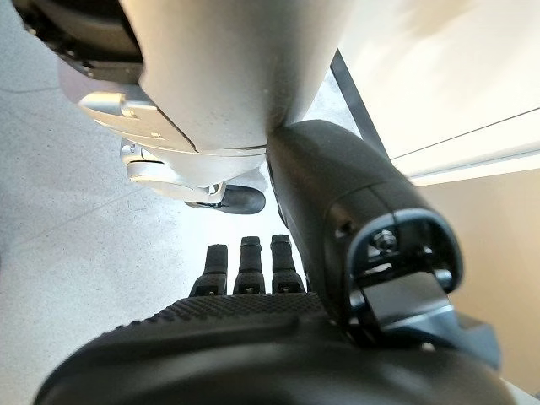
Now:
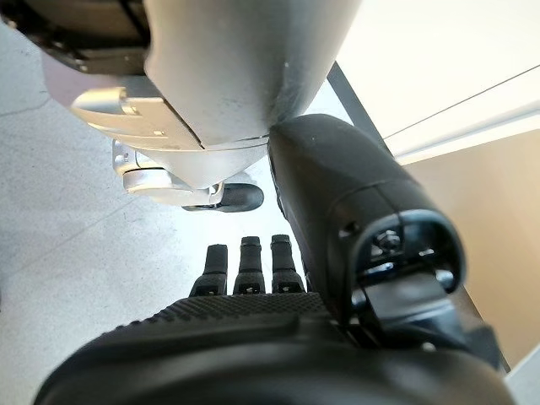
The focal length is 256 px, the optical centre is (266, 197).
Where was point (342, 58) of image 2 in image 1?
[359, 76]
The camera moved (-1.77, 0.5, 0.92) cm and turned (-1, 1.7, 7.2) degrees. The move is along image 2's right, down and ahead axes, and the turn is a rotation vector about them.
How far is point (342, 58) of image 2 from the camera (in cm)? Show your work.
Same point in image 1: (359, 76)
Lens distortion: small
Corrected for the turn = (359, 76) rotated by (1, -1.7, -7.2) degrees = (335, 61)
Disparity in x = 335 - 342 = -7 px, too small to triangulate
Estimated depth ~ 69.1 cm
